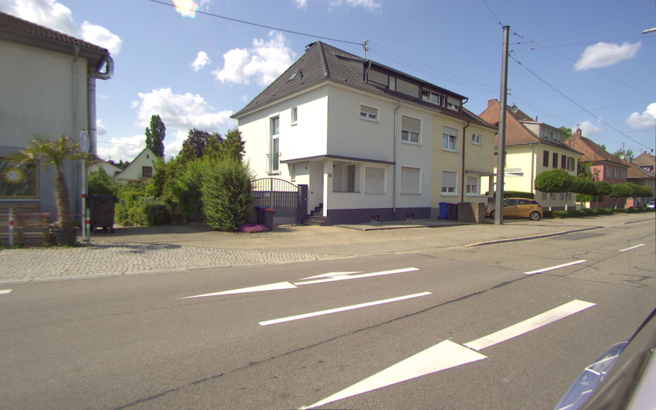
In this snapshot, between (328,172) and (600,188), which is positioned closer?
(328,172)

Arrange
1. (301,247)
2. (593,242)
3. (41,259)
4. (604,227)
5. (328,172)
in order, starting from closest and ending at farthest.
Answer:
1. (41,259)
2. (301,247)
3. (593,242)
4. (328,172)
5. (604,227)

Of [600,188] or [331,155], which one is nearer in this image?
[331,155]

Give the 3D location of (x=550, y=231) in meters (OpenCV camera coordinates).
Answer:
(10.45, 1.35, 15.63)

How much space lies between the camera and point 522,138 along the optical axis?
3311cm

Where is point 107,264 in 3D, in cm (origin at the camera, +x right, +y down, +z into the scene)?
(-471, 134, 738)

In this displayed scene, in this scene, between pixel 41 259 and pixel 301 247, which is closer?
pixel 41 259

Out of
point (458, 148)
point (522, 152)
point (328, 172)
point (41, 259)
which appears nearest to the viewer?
point (41, 259)

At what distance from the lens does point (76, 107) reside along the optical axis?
13340mm

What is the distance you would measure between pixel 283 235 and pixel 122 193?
29.2 metres

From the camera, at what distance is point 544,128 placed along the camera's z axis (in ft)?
114

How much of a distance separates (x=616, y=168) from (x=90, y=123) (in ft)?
203

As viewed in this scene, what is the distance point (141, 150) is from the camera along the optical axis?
70.6m

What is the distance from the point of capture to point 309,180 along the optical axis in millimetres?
17242

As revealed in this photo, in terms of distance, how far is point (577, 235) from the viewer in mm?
14847

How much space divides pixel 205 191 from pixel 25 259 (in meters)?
6.33

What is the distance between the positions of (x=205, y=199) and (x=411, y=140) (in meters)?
12.5

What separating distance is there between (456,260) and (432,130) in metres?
14.4

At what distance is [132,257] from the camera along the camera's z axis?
8.12 metres

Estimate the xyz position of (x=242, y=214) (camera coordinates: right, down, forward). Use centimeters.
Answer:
(-314, 50, 1308)

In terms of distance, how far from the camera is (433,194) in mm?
21635

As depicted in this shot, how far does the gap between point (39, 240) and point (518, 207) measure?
2533 cm

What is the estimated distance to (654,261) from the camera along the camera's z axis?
8474 mm
